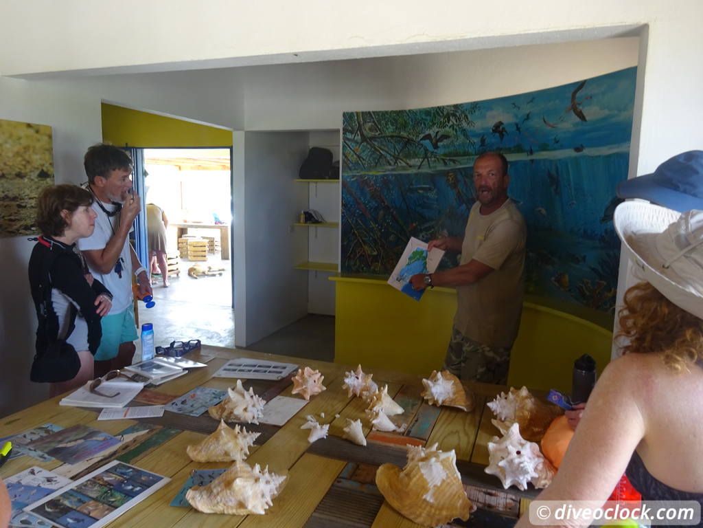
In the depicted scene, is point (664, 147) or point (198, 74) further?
point (198, 74)

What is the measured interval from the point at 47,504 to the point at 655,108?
2028 mm

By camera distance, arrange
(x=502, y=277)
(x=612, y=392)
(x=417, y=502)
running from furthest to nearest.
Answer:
(x=502, y=277) > (x=417, y=502) > (x=612, y=392)

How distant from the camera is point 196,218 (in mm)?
13172

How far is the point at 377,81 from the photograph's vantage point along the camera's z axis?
461 centimetres

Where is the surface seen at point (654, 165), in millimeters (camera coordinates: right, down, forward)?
(928, -302, 1488)

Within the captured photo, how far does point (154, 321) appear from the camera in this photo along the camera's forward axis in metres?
6.40

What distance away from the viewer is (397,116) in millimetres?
4293

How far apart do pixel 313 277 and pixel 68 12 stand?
181 inches

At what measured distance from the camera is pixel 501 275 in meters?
2.74

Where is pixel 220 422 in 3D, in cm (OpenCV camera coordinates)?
(-43, 52, 161)

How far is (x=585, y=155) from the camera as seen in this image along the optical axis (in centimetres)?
301

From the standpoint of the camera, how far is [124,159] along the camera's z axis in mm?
2598

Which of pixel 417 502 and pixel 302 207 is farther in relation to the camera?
pixel 302 207

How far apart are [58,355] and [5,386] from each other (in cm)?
101

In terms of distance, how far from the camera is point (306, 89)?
491 cm

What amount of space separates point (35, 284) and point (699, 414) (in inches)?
94.9

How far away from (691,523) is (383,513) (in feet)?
2.16

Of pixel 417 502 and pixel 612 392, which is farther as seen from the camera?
pixel 417 502

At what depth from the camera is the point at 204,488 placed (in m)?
1.25

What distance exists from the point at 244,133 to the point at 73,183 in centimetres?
228

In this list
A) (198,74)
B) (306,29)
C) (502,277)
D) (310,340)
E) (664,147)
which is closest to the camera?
(664,147)

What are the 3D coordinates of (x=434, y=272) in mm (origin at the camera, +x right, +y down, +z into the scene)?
(535, 55, 3143)
